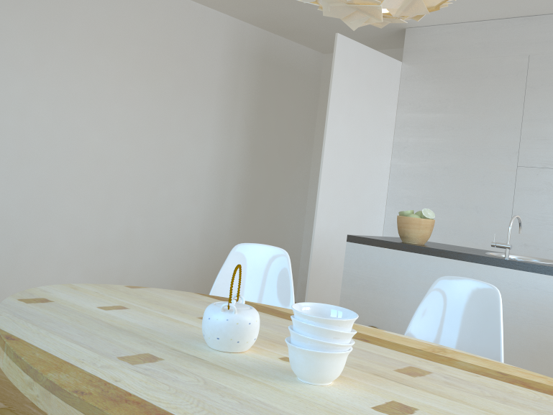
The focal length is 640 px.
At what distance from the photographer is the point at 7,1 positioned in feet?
13.9

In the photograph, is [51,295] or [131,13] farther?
[131,13]

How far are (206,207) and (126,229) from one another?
33.9 inches

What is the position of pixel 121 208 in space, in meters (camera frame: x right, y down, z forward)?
(-1.24, 0.01, 5.11)

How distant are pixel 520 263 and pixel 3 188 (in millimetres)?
3343

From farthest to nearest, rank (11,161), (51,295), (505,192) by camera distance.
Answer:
(505,192)
(11,161)
(51,295)

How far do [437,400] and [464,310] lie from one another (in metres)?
1.05

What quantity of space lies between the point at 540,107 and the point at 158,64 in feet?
9.90

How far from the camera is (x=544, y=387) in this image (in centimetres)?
162

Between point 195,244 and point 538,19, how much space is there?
3365mm

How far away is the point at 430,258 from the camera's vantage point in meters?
3.25

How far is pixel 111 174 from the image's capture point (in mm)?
5004

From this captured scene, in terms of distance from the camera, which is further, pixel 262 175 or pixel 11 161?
pixel 262 175

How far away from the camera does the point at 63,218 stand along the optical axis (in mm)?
4735

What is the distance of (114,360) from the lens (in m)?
1.41

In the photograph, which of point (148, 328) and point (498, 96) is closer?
point (148, 328)

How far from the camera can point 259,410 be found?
120 centimetres

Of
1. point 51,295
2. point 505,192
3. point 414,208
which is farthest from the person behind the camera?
point 414,208

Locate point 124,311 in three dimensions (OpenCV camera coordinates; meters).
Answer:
(-0.46, 0.31, 1.92)

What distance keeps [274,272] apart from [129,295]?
801mm

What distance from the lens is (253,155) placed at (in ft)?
20.3

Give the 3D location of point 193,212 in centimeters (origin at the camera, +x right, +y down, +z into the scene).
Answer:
(-74, 4, 568)

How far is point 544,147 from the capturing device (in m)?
4.67
